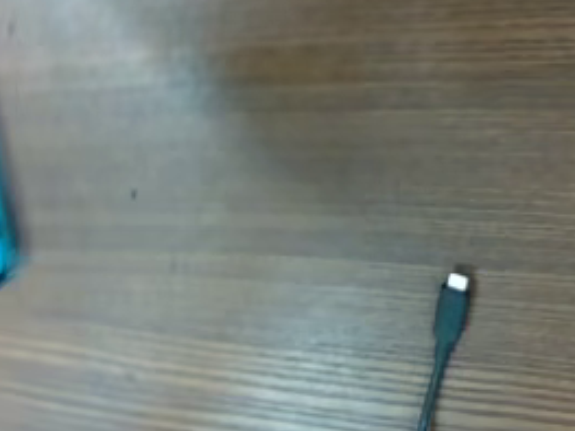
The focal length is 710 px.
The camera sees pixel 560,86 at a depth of 0.25 metres.
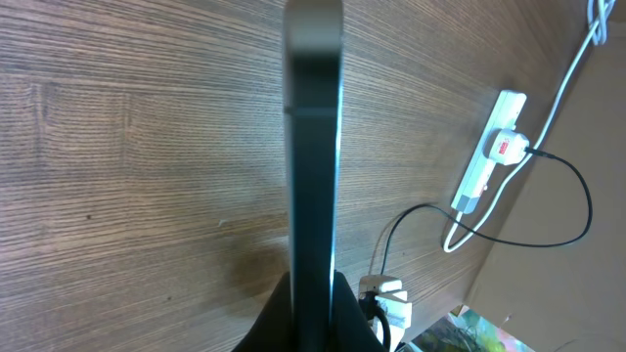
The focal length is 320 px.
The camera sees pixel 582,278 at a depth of 0.74 metres.
